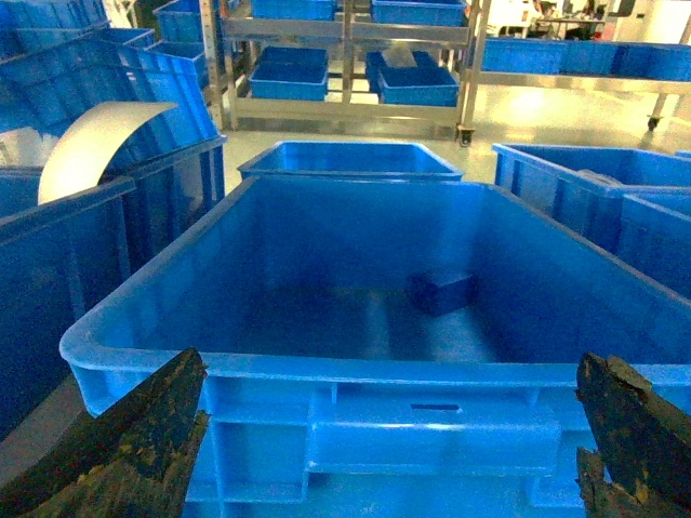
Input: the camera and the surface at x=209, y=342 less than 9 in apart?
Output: Nope.
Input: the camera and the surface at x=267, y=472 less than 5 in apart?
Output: Nope.
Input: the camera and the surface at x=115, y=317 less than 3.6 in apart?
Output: Nope.
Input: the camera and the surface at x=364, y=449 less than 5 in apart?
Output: Nope.
